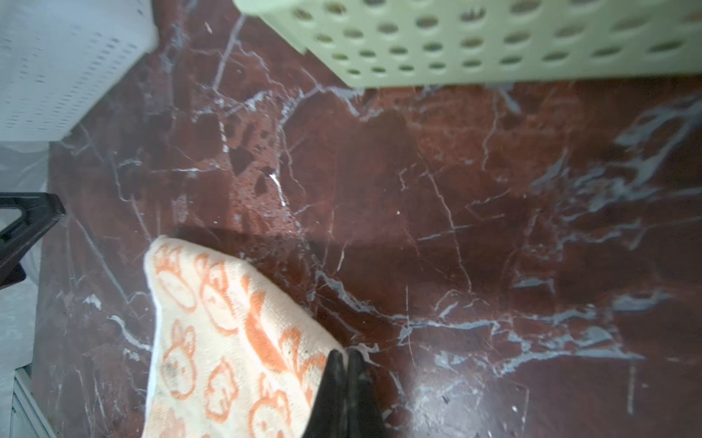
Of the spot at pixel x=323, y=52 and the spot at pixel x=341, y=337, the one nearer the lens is the spot at pixel x=323, y=52.
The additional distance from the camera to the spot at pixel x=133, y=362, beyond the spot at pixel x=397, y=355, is fourteen centimetres.
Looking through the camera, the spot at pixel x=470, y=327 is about thirteen centimetres away.
